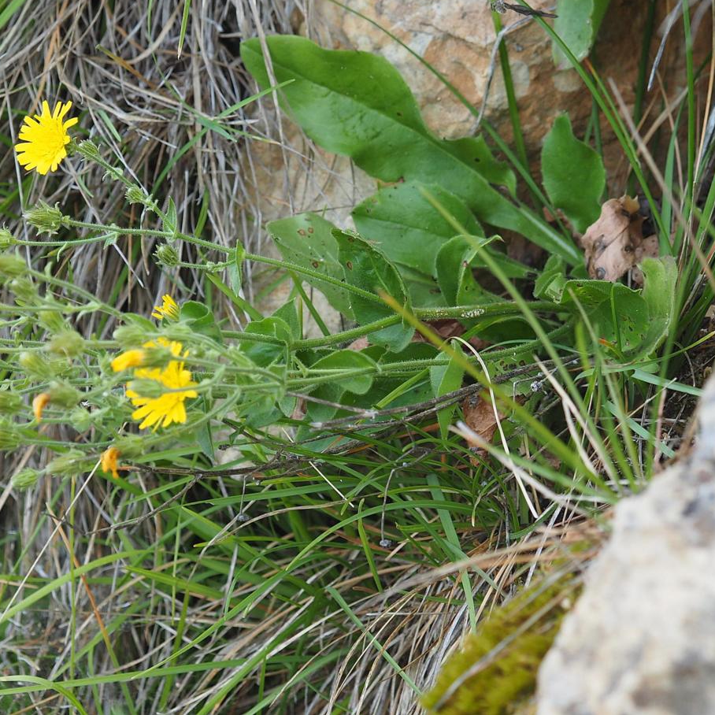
<question>Width of the green leaf at 390,128 please. (Unit: mm)</question>
<answer>36 mm</answer>
<question>I'd like the real length of the green leaf at 390,128, please. (Unit: mm)</question>
<answer>161 mm</answer>
<question>is the brown dead leaf at 616,241 thinner than 13 mm across
Yes or no?</question>
<answer>no</answer>
<question>Looking at this photo, what's the depth of the branching flower stalk at 133,372 (mm)?</question>
<answer>457 mm</answer>
<question>Depth to the green leaf at 390,128, please. (Unit: mm)</question>
<answer>615 mm</answer>
